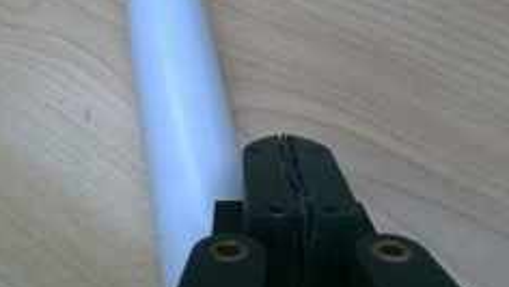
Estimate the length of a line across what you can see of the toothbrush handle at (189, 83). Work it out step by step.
True span ≈ 2.4 cm
Opposite edges: (137, 91), (221, 79)
Span in pixels = sqrt((221 - 137)^2 + (91 - 79)^2) = 85 px
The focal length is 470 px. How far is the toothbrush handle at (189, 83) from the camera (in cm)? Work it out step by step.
Depth = focal length * true span / span in pixels = 470 * 2.4 / 85 = 13.3 cm
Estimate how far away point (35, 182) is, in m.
0.138
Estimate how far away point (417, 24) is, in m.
0.149
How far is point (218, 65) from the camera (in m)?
0.137
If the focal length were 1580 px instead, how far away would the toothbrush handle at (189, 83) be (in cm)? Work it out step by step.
Depth = focal length * true span / span in pixels = 1580 * 2.4 / 85 = 44.6 cm
